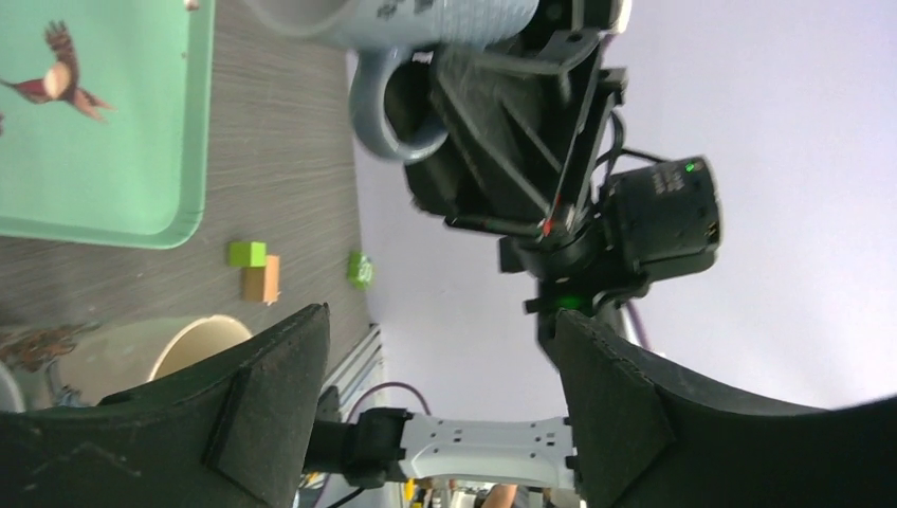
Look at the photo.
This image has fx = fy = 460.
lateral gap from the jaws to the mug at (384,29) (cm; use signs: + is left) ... +1.4
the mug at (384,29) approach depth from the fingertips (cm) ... 3.5
